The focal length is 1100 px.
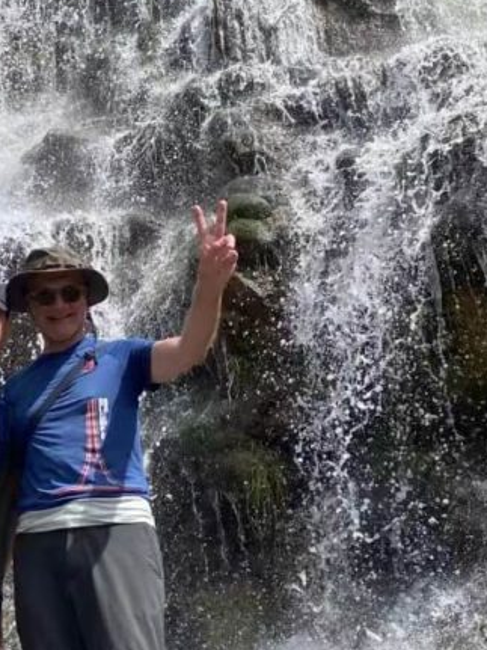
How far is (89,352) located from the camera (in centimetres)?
340

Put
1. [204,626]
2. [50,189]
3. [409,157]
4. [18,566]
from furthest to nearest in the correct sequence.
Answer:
[50,189]
[409,157]
[204,626]
[18,566]

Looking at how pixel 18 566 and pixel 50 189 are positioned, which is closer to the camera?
pixel 18 566

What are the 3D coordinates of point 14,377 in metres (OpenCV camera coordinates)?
(-0.73, 0.17, 3.48)

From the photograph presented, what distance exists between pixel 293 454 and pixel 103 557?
3.46 meters

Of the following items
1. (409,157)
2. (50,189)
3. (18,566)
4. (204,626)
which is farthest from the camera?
(50,189)

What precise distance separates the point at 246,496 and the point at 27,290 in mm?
3187

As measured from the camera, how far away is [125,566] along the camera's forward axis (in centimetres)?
309

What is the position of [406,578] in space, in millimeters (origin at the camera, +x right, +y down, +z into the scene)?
(835, 1310, 6005)

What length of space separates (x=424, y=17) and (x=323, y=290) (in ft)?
13.9

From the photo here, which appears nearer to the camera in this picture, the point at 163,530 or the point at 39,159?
the point at 163,530

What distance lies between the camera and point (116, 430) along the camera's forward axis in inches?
129

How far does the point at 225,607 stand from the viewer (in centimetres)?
619

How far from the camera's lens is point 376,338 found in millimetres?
6648

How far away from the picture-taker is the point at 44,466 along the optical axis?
3196mm

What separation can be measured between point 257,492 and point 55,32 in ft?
21.5

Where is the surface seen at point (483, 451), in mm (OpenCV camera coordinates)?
(1300, 682, 6294)

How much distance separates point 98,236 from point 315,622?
341 cm

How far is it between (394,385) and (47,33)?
6428 millimetres

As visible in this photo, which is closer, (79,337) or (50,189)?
(79,337)

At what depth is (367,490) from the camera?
6325 millimetres

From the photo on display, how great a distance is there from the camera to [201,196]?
8.33 meters

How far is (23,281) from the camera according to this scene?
11.3ft
